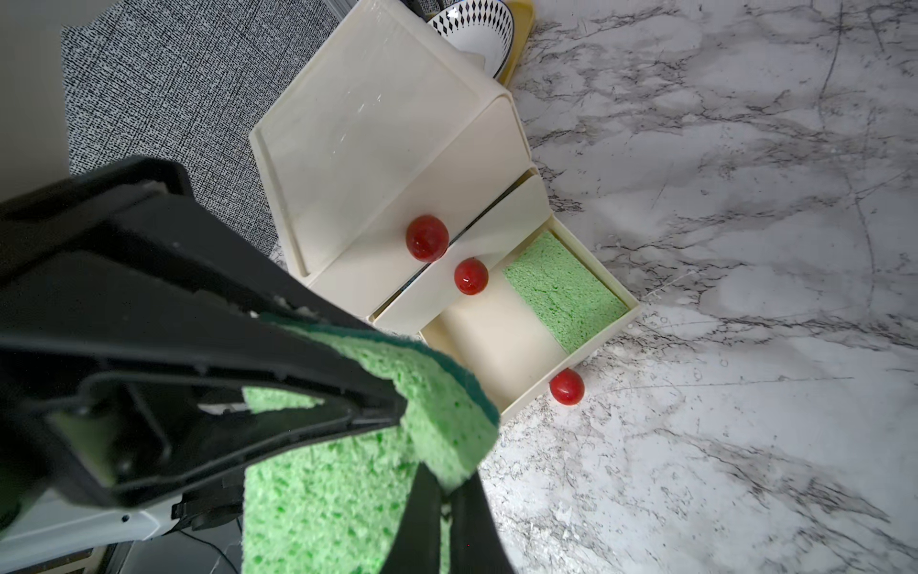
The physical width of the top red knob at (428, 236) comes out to 1.2 inches.
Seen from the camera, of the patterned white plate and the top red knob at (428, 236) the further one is the patterned white plate.
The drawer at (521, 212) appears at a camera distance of 10.8 inches.
